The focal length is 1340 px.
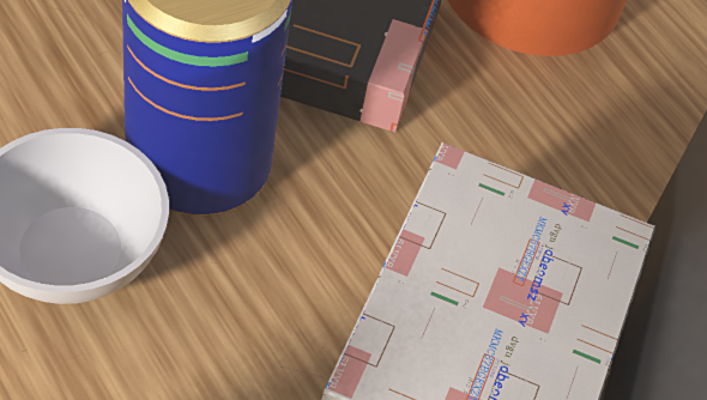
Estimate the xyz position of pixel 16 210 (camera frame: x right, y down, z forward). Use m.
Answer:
(-0.144, 0.004, 0.575)

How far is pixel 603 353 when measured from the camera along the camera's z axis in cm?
49.6

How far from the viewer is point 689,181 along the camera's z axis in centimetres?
53.6

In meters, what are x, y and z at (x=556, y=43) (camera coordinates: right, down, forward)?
(0.102, -0.079, 0.674)

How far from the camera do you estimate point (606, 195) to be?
24.92 inches

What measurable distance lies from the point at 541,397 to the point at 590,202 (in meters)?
0.093

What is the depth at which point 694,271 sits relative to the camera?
45.6 centimetres

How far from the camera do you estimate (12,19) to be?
2.134 ft

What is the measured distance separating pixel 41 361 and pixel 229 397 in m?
0.078

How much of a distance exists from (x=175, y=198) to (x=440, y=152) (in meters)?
0.121

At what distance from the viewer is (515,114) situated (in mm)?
655

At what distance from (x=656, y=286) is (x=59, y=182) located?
0.257 meters

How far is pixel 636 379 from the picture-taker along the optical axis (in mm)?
499

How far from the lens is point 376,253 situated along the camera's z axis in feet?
1.960

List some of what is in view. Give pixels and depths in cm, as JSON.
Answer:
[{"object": "can", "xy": [205, 59], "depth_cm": 50.9}, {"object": "bowl", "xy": [66, 214], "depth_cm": 58.4}, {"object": "box", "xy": [357, 31], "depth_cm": 63.5}]
